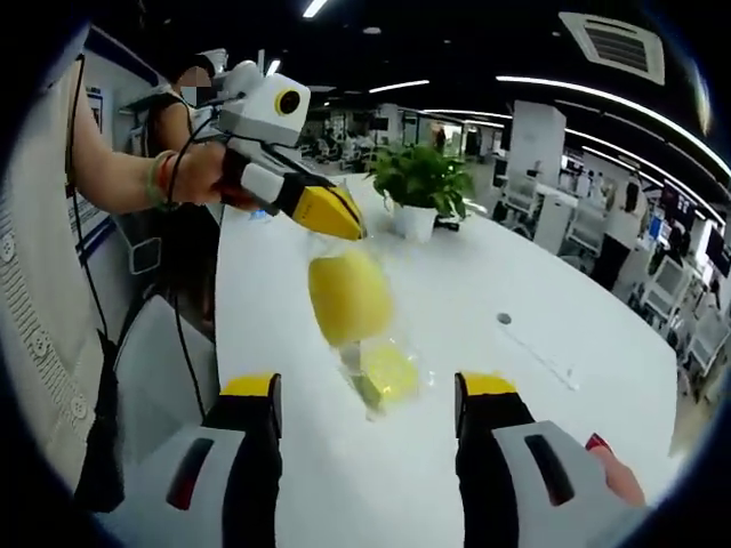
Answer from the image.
To fit around the white pot, the fingers should spread 13 centimeters.
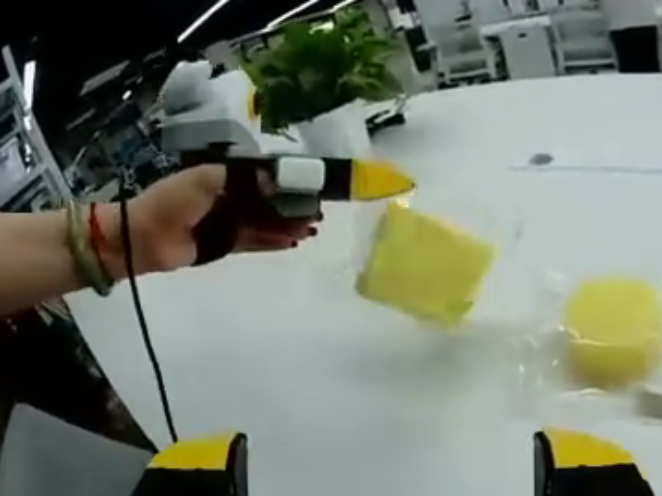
To fit around the square yellow block at (x=426, y=271), the fingers should spread 8 centimeters.
